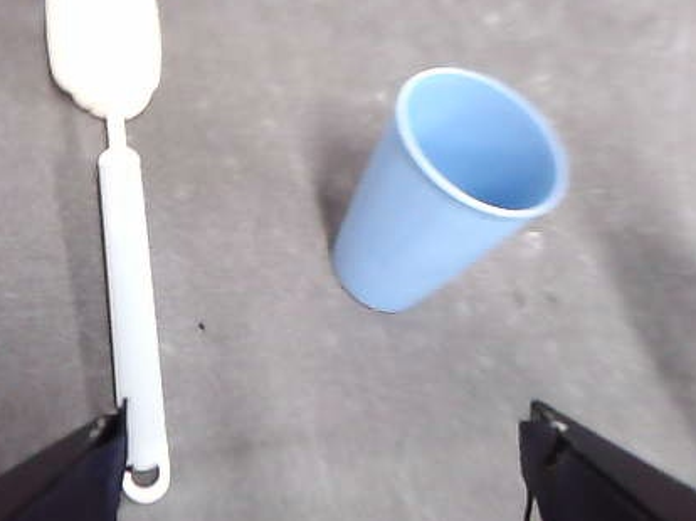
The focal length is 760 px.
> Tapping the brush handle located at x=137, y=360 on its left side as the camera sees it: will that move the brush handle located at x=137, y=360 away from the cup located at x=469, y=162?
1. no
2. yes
1
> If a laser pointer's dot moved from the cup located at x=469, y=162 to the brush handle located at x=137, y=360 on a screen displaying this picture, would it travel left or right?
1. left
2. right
1
